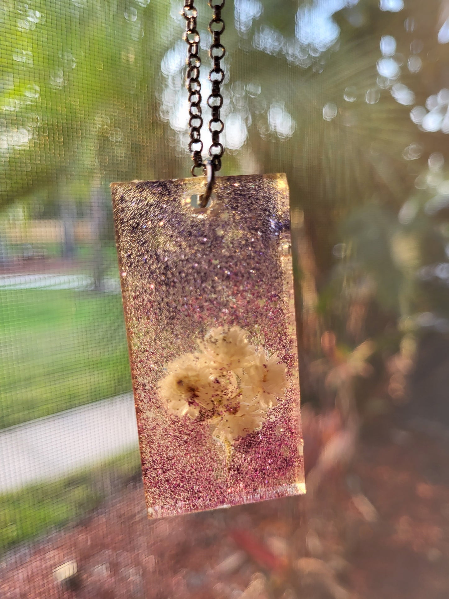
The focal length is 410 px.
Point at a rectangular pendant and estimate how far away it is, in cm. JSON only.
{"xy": [212, 339], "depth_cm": 6.2}
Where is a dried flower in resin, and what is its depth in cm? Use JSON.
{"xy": [225, 383], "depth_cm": 6.2}
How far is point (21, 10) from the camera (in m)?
0.07
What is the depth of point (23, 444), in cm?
7.1
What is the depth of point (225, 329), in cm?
6.2
